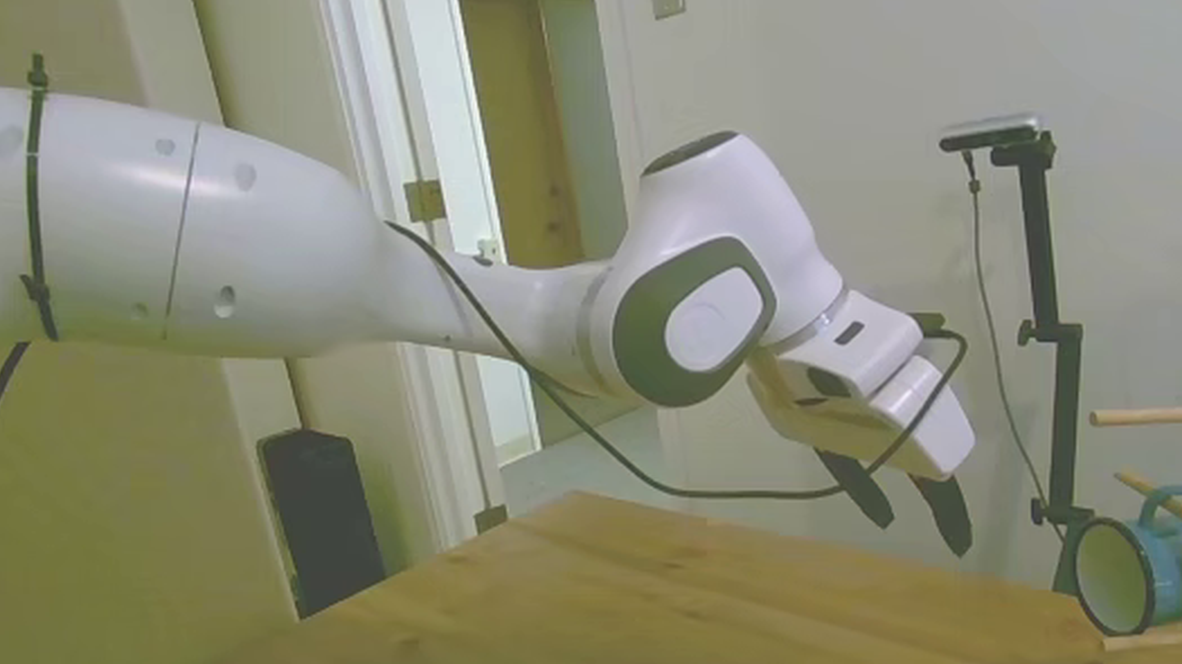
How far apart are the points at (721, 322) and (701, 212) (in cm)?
6.9
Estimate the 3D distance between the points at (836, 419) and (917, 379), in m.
0.089
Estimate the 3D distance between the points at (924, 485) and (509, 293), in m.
0.310
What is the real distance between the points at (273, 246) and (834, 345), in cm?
32.6
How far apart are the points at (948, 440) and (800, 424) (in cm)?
14.7
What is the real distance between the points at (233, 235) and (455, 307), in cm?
18.1
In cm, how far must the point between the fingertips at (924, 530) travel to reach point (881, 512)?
4.2
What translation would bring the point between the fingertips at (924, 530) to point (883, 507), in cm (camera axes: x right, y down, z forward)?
-2.6, -1.4, 3.0
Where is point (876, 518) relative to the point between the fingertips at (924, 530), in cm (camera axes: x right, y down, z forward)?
-3.2, -0.5, 2.8
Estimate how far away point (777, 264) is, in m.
0.554
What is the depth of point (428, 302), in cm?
54.5
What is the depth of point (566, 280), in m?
0.596
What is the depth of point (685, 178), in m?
0.530
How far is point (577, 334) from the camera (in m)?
0.551
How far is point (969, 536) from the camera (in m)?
0.653
